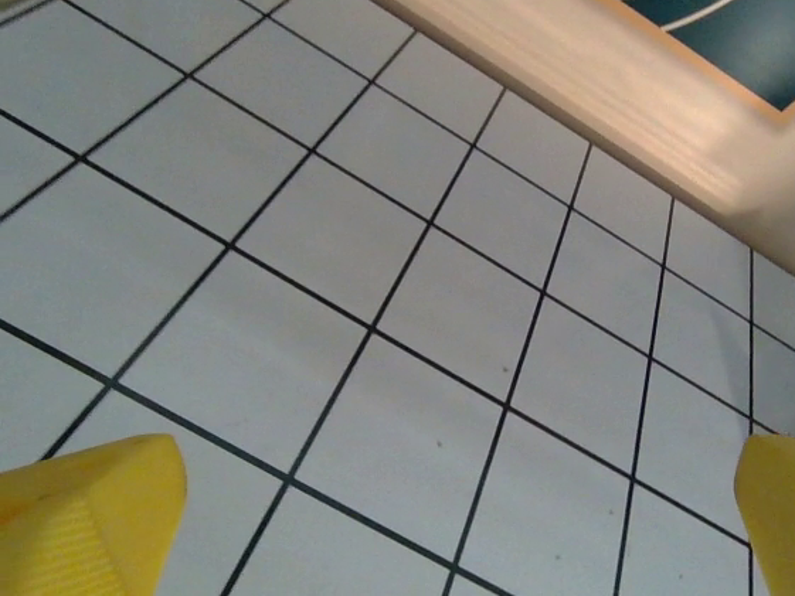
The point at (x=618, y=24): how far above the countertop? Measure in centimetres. ~9.5cm
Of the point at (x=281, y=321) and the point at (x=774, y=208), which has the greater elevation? the point at (x=774, y=208)
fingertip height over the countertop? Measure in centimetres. ~21.9cm
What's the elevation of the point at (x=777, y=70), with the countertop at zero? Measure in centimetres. ~13.7cm
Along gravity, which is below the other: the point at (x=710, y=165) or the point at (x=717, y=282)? the point at (x=717, y=282)
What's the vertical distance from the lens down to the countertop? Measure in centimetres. ~30.8cm
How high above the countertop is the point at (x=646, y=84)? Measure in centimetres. ~6.5cm
